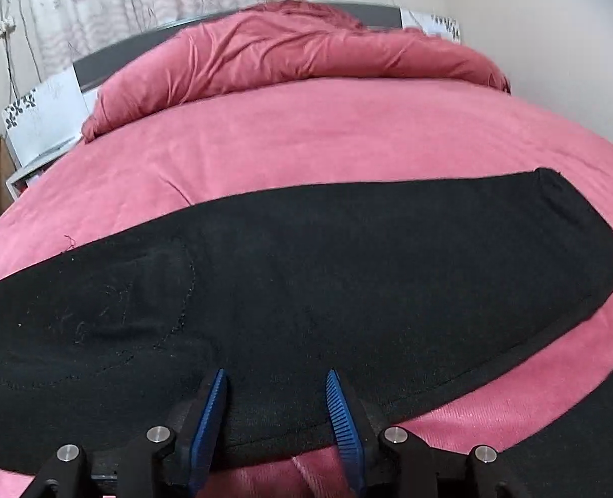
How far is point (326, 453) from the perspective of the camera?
9.5 centimetres

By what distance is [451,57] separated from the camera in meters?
0.948

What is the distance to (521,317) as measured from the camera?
0.440ft

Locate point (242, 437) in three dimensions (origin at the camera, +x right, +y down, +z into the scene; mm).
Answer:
(-23, 70, 99)

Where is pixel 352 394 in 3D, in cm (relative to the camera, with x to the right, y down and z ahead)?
(1.7, 4.8, 9.6)

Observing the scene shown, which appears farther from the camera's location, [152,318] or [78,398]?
[152,318]

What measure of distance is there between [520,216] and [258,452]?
24.4 cm

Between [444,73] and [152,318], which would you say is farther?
[444,73]

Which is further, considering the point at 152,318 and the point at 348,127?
the point at 348,127

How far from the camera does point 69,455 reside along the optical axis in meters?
0.049

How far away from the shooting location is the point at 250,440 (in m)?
0.098

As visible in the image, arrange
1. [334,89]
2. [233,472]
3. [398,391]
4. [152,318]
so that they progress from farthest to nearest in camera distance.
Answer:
1. [334,89]
2. [152,318]
3. [398,391]
4. [233,472]

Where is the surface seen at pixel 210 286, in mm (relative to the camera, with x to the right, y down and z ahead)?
(-51, 19, 159)

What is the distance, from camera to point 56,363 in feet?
0.402

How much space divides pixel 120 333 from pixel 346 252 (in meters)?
0.132

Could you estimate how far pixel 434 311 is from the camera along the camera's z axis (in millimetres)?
141

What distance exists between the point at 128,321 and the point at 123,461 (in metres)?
0.106

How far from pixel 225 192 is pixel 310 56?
0.838 meters

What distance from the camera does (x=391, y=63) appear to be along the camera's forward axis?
2.997ft

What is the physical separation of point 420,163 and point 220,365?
0.276 metres

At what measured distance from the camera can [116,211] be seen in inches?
11.15

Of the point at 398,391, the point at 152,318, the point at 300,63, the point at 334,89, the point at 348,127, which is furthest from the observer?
the point at 300,63

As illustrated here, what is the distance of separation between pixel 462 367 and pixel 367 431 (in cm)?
6.6
